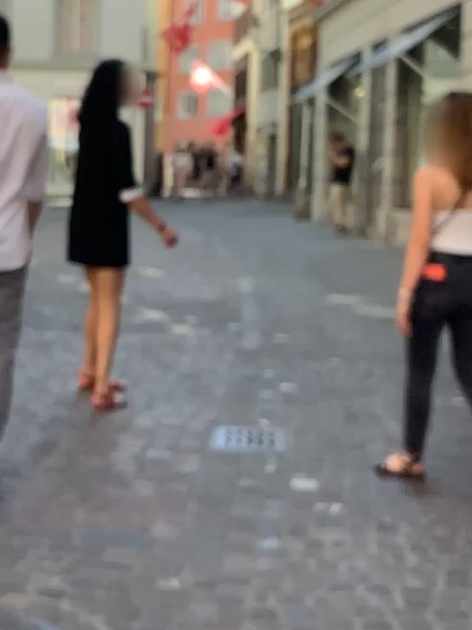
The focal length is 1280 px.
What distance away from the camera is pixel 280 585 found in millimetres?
3893

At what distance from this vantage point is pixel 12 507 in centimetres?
455

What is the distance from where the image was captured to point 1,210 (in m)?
4.65

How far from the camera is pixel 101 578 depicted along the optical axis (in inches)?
153

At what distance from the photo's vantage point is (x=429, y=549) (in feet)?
14.0
